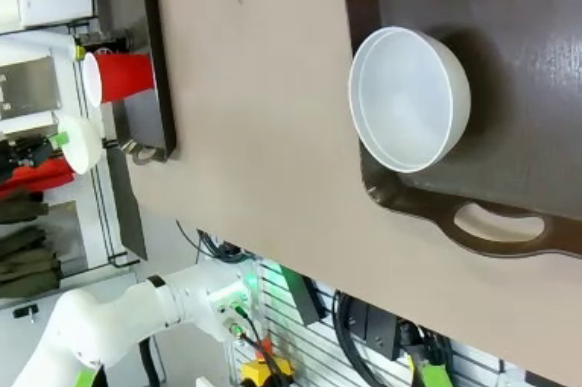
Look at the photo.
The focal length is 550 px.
Operator: Which direction on screen, down or up, brings the tray at column 555, row 25 to the bowl at column 406, row 85?
Robot: down
Operator: Does the red cup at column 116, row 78 have to move farther from or closer to the camera to get to the tray at column 555, row 25?
Robot: closer
Operator: Tell me whether the tray at column 555, row 25 is left or right of the bowl at column 406, row 85 in the image.
Robot: right
